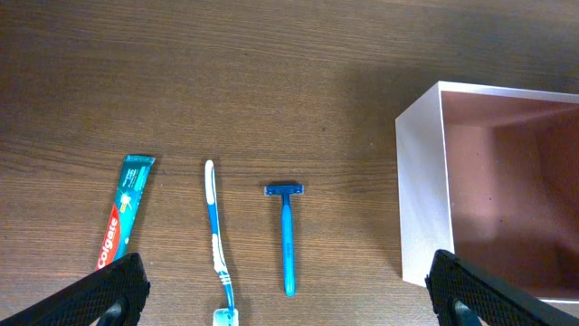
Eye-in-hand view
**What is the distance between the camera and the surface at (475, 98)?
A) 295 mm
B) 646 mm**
A

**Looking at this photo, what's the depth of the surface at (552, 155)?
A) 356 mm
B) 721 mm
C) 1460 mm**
A

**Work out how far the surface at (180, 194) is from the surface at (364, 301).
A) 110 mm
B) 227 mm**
B

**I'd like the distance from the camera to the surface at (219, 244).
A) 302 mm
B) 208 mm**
A

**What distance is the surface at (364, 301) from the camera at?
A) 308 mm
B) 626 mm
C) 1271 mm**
A

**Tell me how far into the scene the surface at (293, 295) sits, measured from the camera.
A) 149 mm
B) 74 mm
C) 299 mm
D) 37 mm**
C

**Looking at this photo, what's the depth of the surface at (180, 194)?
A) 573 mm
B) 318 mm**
B

